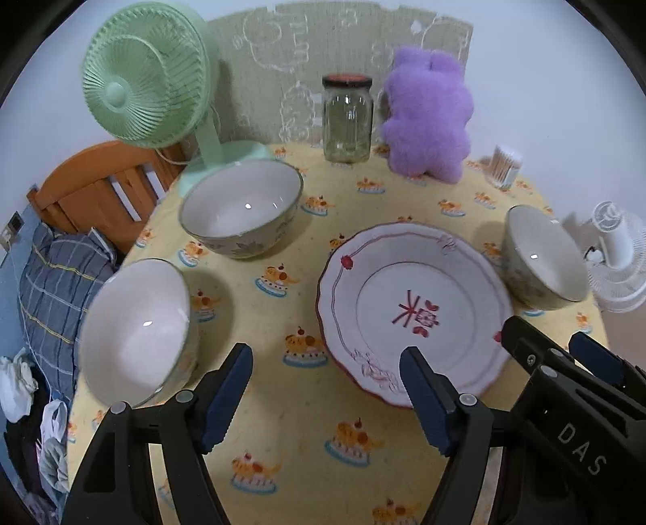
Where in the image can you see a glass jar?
[346, 117]

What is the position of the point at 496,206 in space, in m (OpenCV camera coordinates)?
(0.266, -0.118, 0.307)

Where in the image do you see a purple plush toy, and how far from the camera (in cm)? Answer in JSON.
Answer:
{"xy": [428, 117], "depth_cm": 26.5}

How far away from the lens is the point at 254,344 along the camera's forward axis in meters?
0.206

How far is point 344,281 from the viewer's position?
210 mm

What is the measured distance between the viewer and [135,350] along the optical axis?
0.177 meters

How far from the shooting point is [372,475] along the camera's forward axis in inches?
5.62

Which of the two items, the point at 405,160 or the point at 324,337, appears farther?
the point at 405,160

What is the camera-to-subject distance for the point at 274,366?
19.5 cm

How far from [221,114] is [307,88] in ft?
0.568

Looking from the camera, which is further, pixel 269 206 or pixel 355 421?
pixel 269 206

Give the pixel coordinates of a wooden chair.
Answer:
[100,190]

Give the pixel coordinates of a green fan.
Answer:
[145,76]

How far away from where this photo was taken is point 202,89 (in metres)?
0.176

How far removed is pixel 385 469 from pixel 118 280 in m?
0.272

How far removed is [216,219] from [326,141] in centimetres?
21.4

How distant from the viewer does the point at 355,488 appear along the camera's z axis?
13.7 centimetres

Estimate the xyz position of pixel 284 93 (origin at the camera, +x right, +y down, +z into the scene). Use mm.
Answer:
(-72, -327, 337)

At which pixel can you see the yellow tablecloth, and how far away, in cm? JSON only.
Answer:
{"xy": [323, 444], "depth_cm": 15.9}

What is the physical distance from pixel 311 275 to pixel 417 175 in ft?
0.789

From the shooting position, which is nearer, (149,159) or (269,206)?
(269,206)

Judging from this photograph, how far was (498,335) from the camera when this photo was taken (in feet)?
0.561
